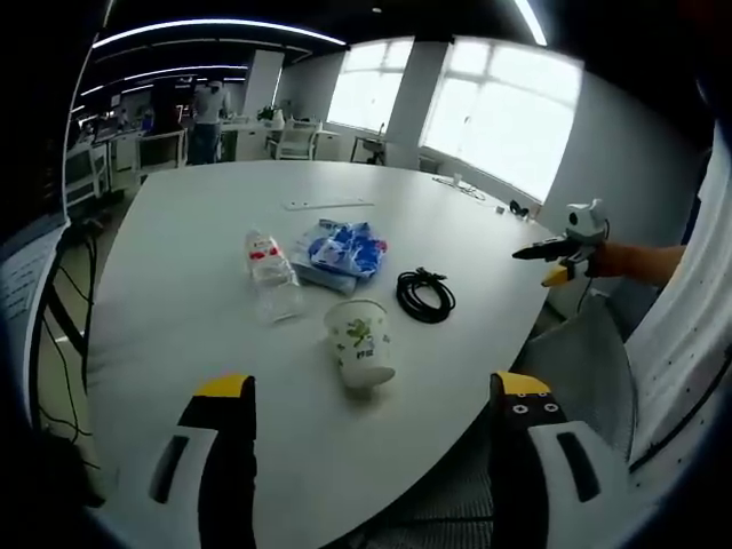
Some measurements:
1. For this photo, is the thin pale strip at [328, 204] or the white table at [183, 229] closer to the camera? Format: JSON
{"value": "white table"}
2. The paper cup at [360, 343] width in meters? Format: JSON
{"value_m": 0.062}
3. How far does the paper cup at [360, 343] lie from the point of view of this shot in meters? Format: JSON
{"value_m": 0.228}
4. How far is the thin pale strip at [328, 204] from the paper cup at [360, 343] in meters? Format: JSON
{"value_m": 0.509}
